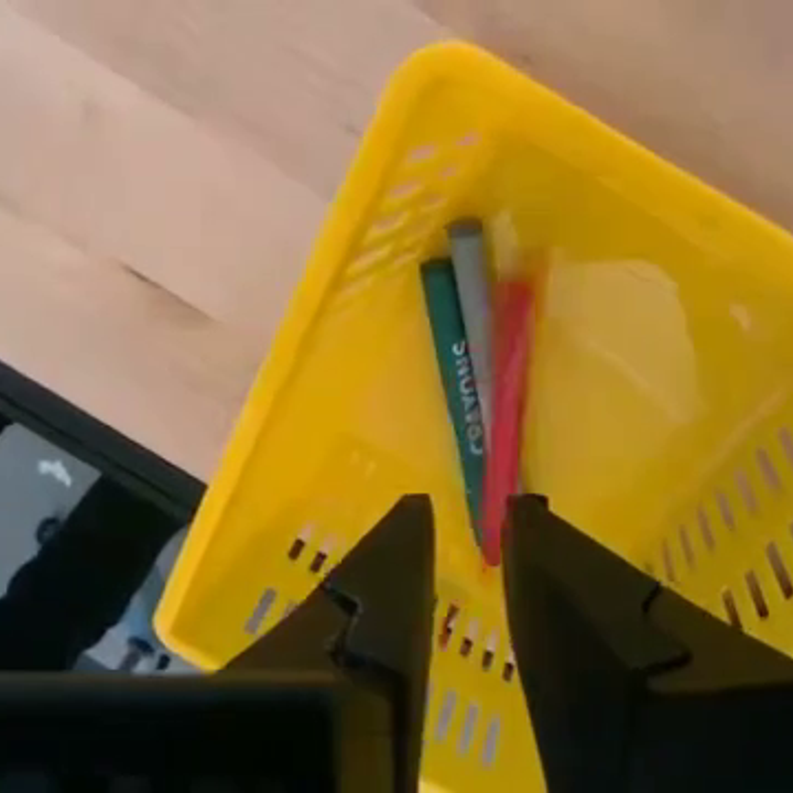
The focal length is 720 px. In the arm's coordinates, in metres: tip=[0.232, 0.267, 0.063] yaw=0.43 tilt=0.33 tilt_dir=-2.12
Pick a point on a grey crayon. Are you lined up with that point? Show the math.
Grey crayon: pixel (468, 234)
Where the gripper would land: (535, 332)
Offset right in the picture ~ -0.016 m
Offset up in the picture ~ 0.023 m
Picture right, in the arm's axes = (cos(yaw), sin(yaw)) = (cos(0.43), sin(0.43)) = (0.909, 0.417)
Picture up, in the arm's axes = (-sin(yaw), cos(yaw)) = (-0.417, 0.909)
Move = offset right * picture right + offset up * picture up = -0.016 * (0.909, 0.417) + 0.023 * (-0.417, 0.909) = (-0.024, 0.014) m
Goal = tip + move = (0.232, 0.267) + (-0.024, 0.014) = (0.208, 0.281) m
Length of the move = sqrt((-0.024)**2 + 0.014**2) = 0.028 m
Lined up (within 0.02 m)? 0.028 >= 0.02, so no
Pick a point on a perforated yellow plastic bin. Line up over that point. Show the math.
Perforated yellow plastic bin: pixel (787, 441)
Where the gripper would land: (535, 332)
Offset right in the picture ~ 0.057 m
Offset up in the picture ~ -0.014 m
Picture right, in the arm's axes = (cos(yaw), sin(yaw)) = (cos(0.43), sin(0.43)) = (0.909, 0.417)
Picture up, in the arm's axes = (-sin(yaw), cos(yaw)) = (-0.417, 0.909)
Move = offset right * picture right + offset up * picture up = 0.057 * (0.909, 0.417) + (-0.014) * (-0.417, 0.909) = (0.058, 0.011) m
Goal = tip + move = (0.232, 0.267) + (0.058, 0.011) = (0.290, 0.278) m
Length of the move = sqrt(0.058**2 + 0.011**2) = 0.059 m
Lined up already (within 0.02 m)? 0.059 >= 0.02, so no
